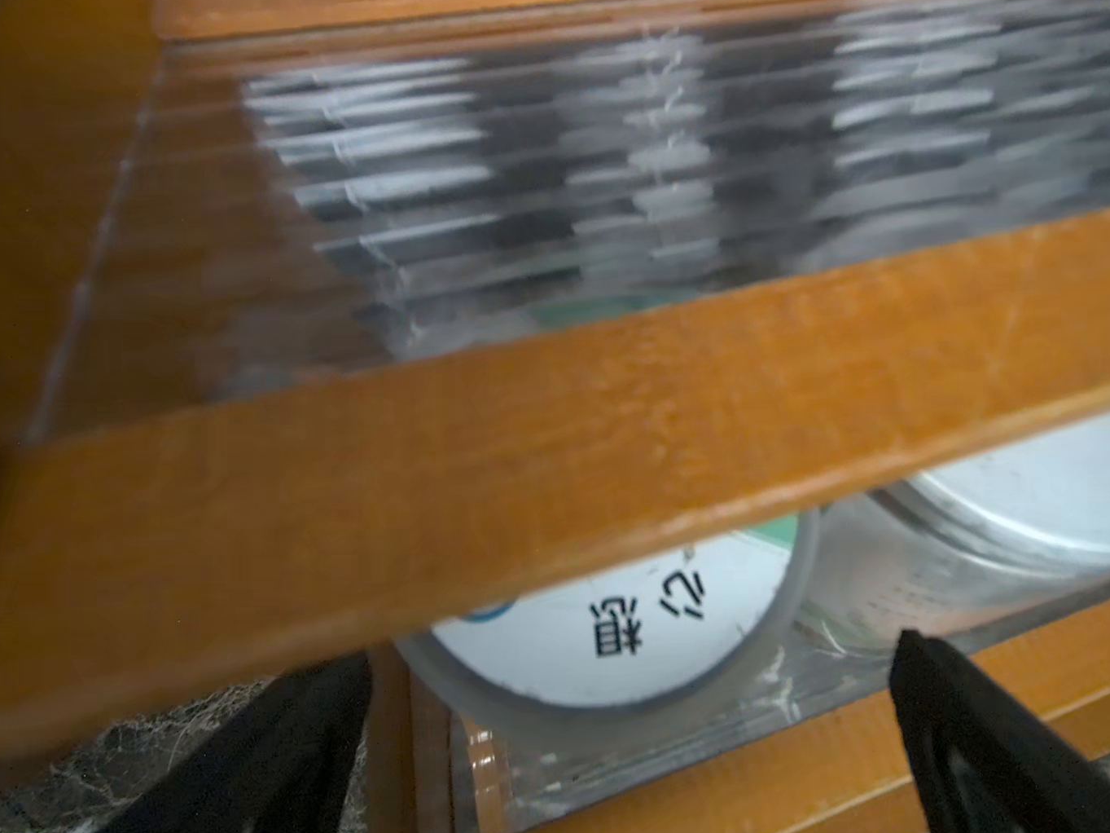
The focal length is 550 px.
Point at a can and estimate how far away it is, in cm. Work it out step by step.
Pixel: (620, 656)
Opposite edges: (456, 709), (799, 604)
Size in pixels = √((799 − 456)² + (709 − 604)²) = 359 px
Real size ≈ 5.7 cm
Depth = focal length × real size ÷ size in pixels = 550 × 5.7 ÷ 359 = 8.7 cm
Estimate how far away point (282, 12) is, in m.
0.08
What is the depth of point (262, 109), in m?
0.07
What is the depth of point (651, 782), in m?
0.14
